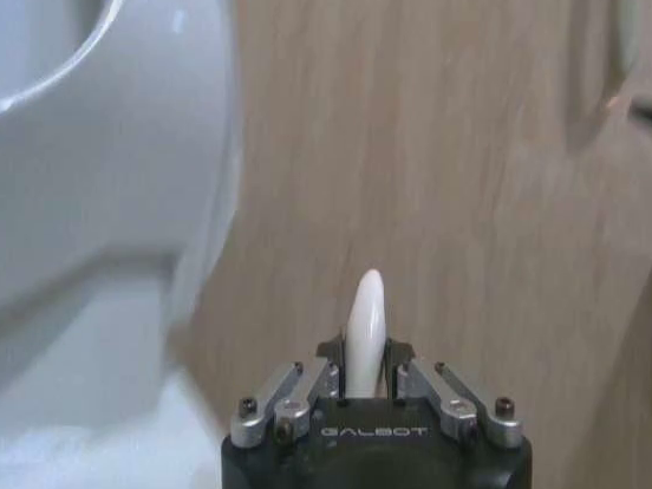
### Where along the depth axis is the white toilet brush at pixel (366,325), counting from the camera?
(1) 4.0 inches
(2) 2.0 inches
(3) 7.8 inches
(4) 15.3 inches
3

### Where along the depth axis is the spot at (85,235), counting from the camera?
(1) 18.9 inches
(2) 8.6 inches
2

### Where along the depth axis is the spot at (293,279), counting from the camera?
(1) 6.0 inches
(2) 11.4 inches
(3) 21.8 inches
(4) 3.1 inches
3

